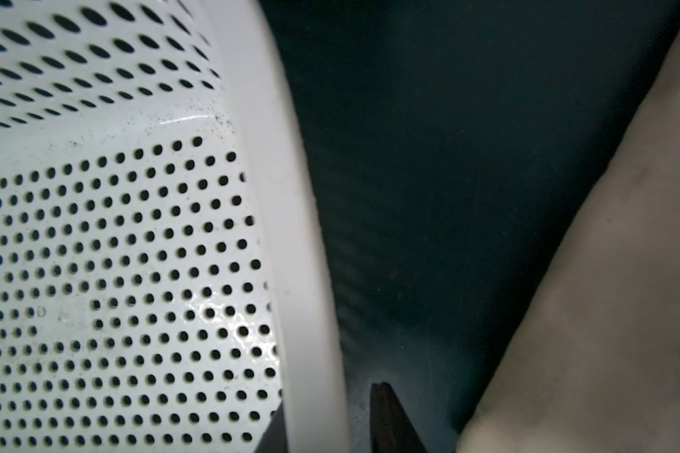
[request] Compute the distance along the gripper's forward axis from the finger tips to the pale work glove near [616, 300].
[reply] 2.8 cm
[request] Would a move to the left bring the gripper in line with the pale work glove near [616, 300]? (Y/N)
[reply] N
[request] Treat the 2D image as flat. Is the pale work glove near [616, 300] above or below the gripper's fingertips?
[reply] above
